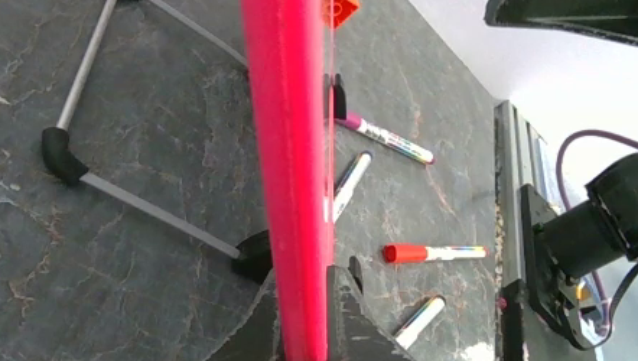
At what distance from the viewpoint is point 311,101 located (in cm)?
6.1

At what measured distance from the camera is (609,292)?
66.3 centimetres

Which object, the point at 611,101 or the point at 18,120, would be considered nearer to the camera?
the point at 18,120

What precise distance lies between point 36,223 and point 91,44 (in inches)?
4.47

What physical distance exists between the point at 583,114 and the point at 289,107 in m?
0.89

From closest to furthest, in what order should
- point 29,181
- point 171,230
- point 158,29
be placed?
point 29,181
point 171,230
point 158,29

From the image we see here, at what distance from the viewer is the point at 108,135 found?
0.29 meters

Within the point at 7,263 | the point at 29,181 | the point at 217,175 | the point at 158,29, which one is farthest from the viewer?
the point at 158,29

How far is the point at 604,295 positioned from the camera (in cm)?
62.7

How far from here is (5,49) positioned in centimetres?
27.5

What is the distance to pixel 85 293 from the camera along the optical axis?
23.7cm

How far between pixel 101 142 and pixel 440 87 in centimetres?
47.0

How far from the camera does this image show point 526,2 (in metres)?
0.21

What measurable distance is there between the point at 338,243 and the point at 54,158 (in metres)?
0.18

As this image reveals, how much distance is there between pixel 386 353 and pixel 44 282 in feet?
0.57

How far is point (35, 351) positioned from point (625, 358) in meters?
0.59

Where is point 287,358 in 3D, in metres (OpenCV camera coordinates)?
(-0.004, 0.026, 0.089)

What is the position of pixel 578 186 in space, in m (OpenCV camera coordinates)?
(0.373, 0.010, 0.898)

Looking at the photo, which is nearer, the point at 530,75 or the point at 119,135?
the point at 119,135

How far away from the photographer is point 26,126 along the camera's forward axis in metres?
0.26

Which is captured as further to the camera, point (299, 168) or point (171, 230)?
point (171, 230)

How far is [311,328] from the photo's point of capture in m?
0.09

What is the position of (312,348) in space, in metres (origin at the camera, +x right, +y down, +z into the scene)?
(-0.001, 0.024, 0.089)
